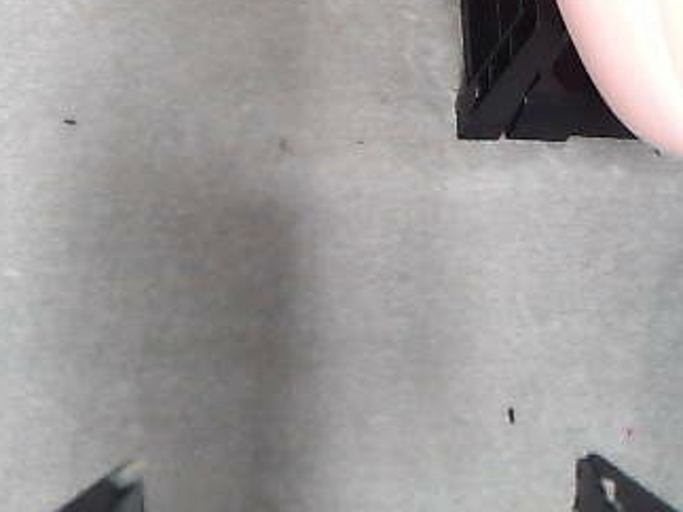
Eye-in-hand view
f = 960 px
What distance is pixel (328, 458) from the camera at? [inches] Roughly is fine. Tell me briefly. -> Depth: 12 inches.
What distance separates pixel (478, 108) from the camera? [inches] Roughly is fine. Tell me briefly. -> 13 inches or so.
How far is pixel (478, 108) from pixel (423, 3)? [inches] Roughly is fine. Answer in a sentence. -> My estimate is 2 inches.
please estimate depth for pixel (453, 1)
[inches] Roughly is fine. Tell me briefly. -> 15 inches or so.
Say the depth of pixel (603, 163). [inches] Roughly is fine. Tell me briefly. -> 14 inches or so.
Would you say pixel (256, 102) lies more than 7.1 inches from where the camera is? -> Yes
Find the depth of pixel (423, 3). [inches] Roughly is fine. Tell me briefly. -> Looks like 15 inches.
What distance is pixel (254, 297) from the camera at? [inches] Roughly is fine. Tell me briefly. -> 13 inches or so.
